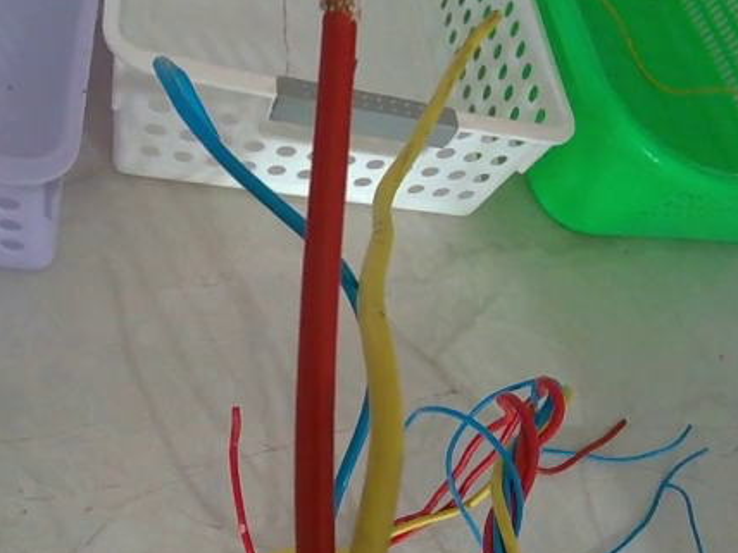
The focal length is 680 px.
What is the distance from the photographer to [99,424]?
0.255 metres

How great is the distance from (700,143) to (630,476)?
0.274 metres

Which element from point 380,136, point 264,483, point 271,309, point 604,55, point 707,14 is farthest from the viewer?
point 707,14

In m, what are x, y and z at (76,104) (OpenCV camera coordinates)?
(-0.099, -0.058, 0.226)

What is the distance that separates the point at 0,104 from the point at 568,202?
29.3cm

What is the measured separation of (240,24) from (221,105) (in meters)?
0.143

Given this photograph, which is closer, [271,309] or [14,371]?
[14,371]

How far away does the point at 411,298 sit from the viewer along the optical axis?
1.129 feet

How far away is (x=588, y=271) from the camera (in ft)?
1.325

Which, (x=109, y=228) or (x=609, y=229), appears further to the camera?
(x=609, y=229)

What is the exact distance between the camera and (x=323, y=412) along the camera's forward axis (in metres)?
0.060

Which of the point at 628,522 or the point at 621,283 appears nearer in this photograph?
the point at 628,522

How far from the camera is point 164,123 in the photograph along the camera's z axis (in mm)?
280

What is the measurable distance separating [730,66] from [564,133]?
0.291m

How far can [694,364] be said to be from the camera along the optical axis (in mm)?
399

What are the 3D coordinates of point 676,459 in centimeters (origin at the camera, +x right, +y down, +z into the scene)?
(16.1, 9.6, 36.0)

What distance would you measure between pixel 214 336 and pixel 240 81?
10.7 cm

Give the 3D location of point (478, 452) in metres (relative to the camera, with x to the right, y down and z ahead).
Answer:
(0.051, 0.082, 0.315)

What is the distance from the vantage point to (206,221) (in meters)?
0.320

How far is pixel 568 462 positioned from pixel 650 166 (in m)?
0.144

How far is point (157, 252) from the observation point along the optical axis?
30.2 cm

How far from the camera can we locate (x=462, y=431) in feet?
1.037

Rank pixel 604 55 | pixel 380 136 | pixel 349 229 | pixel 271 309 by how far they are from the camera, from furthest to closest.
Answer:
pixel 604 55 → pixel 349 229 → pixel 271 309 → pixel 380 136
